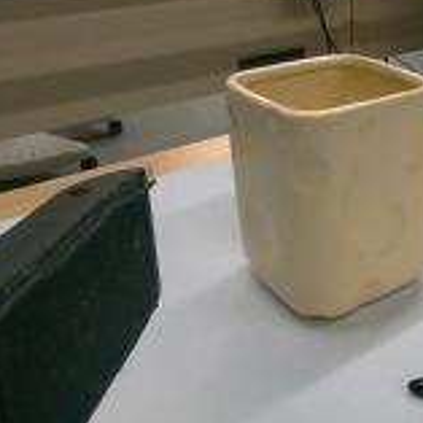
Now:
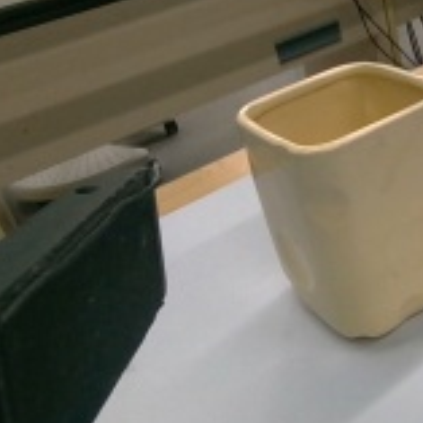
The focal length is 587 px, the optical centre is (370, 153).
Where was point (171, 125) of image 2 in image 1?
[115, 125]
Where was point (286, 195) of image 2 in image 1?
[267, 160]
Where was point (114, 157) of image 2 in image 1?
[50, 147]
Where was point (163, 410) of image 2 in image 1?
hidden
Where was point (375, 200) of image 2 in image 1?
[354, 176]
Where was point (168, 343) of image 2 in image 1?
hidden
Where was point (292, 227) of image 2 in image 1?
[265, 195]
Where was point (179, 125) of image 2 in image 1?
[123, 126]
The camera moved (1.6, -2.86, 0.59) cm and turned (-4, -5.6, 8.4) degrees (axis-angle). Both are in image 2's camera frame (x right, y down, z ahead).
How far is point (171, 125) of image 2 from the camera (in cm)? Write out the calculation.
Same point in image 1: (115, 125)
Lens distortion: small
With the camera's turn undone = (115, 125) rotated by (4, 5.6, -8.4) degrees = (175, 118)
Disparity in y = 118 − 125 = -7 px, too small to triangulate
Estimated depth ≈ 223.2 cm
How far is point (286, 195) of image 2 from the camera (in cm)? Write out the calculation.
Same point in image 1: (267, 160)
Lens distortion: small
With the camera's turn undone = (267, 160) rotated by (4, 5.6, -8.4) degrees = (324, 130)
Disparity in y = 130 − 195 = -65 px
Pixels from centre = 130 − 153 = -23 px
Depth = (focal length × move down − pixels from centre × move ahead) / disparity = (587 × (-2.86) − (-23) × 0.59) / (-65) = (-1678.82 − (-13.57)) / (-65) = -1665.25 / (-65) = 25.6 cm
